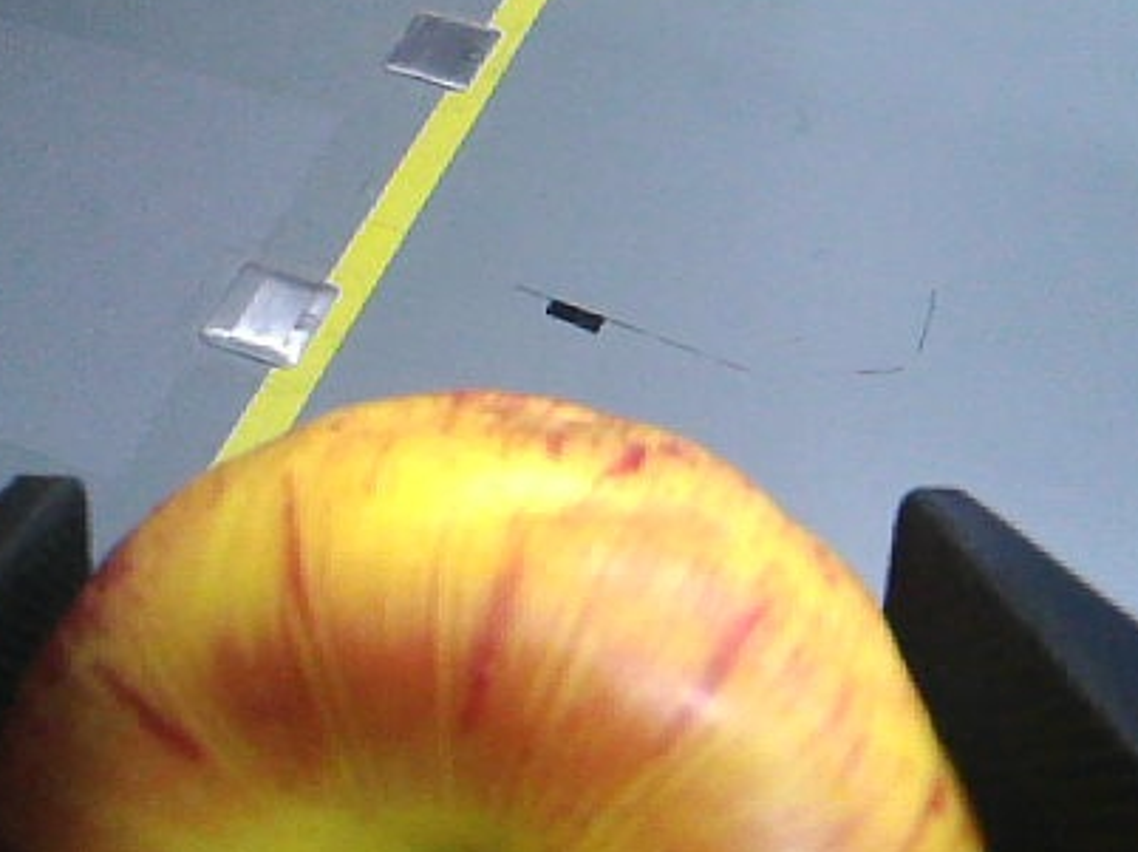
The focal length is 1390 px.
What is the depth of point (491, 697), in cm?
9.1
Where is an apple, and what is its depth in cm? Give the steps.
Pixel: (460, 675)
Edge pixels: (26, 675), (904, 675)
Apparent size = 904 - 26 = 878 px
True size ≈ 6.3 cm
Depth = focal length · true size / apparent size = 1390 · 6.3 / 878 = 10.0 cm
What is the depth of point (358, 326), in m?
1.506
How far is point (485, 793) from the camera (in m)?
0.091
